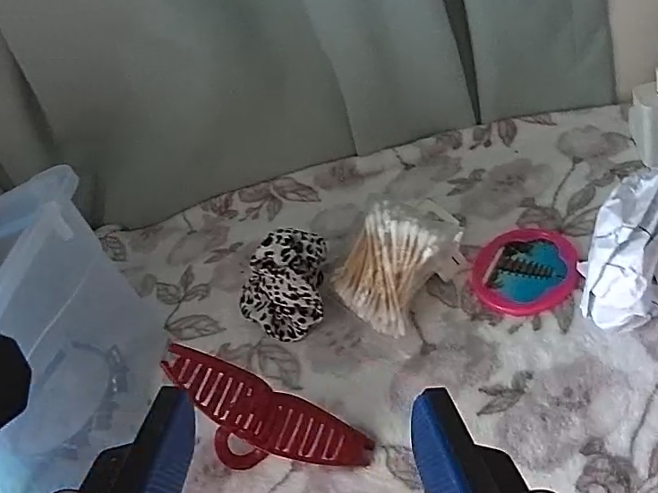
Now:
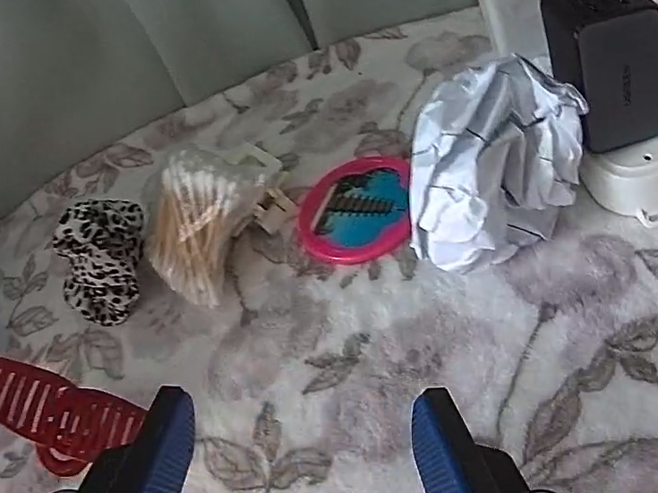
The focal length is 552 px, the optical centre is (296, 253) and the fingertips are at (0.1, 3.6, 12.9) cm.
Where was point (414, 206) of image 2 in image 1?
[589, 276]
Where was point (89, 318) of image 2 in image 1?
[269, 332]
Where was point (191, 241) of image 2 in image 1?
[388, 279]
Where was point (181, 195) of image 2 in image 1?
[384, 239]
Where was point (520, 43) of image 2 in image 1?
out of view
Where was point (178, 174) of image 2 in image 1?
[383, 220]
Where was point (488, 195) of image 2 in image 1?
[648, 275]
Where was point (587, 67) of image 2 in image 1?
out of view
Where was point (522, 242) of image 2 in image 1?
[654, 314]
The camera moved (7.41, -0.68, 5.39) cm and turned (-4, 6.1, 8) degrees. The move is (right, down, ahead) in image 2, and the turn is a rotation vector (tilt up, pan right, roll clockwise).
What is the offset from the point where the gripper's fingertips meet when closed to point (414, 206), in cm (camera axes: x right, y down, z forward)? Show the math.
Same point in image 1: (589, 276)
Lens distortion: too large to triangulate
Depth ≈ 20.6 cm
Right of the camera = (x - centre x) × depth / focal length = (414 - 296) × 20.6 / 552 = 4.4 cm
Down from the camera = (y - centre y) × depth / focal length = (206 - 253) × 20.6 / 552 = -1.8 cm
Offset = (right, down, depth) - fingertips = (4.4, -1.8, 20.6) - (0.1, 3.6, 12.9) = (4.3, -5.4, 7.7) cm
Would the fingertips close on that exact spot? no
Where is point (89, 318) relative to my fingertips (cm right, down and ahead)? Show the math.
Same point in image 1: (269, 332)
Lens distortion: too large to triangulate
Depth ≈ 31.8 cm
Right of the camera ≈ -12.6 cm
Down from the camera ≈ 4.0 cm
Offset = (right, down, depth) - fingertips = (-12.6, 4.0, 31.8) - (0.1, 3.6, 12.9) = (-12.7, 0.4, 18.9) cm
Would the fingertips close on that exact spot? no
